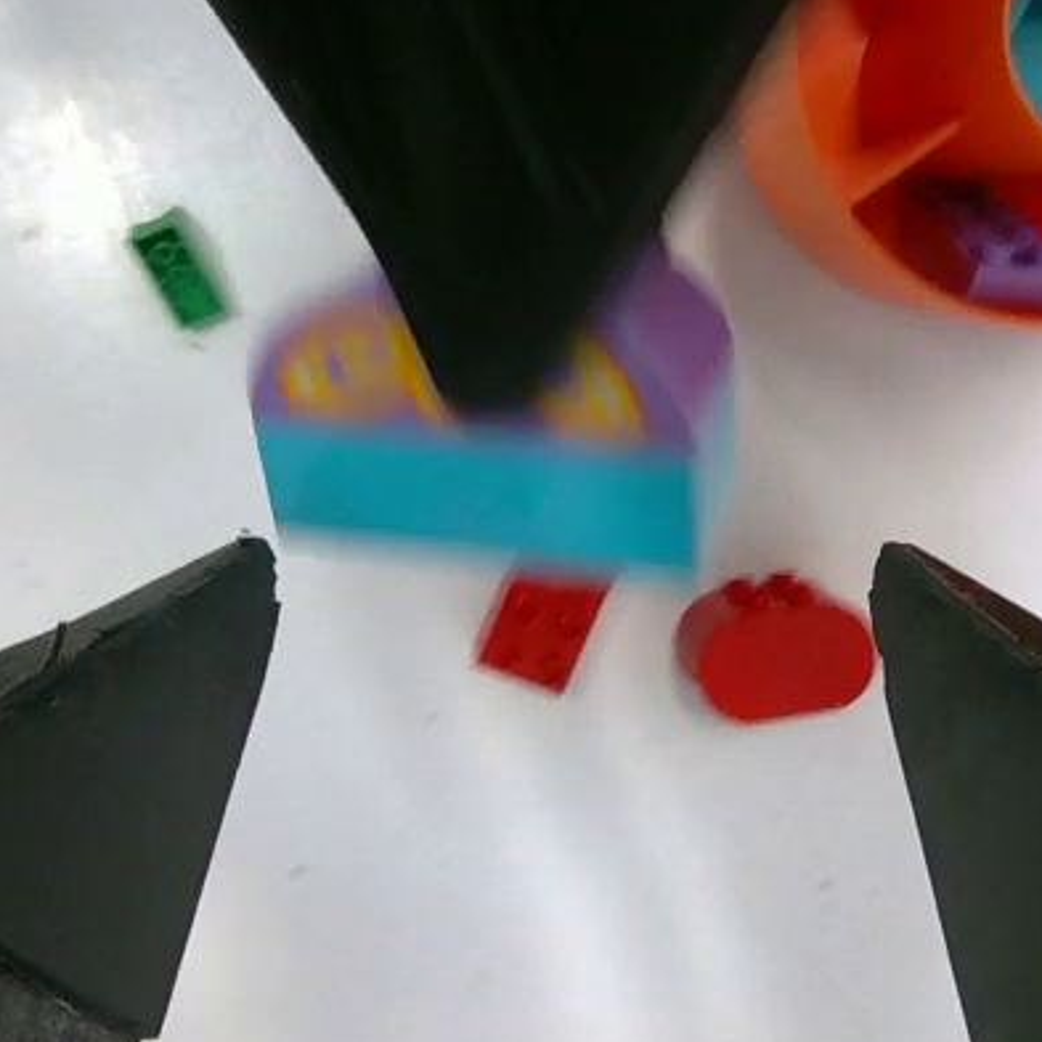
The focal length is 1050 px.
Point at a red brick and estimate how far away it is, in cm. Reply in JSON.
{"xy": [542, 627], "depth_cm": 34.2}
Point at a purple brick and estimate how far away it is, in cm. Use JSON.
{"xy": [984, 242], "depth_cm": 29.1}
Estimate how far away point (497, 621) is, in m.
0.339
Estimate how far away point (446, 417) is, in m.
0.134
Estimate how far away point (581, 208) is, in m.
0.105
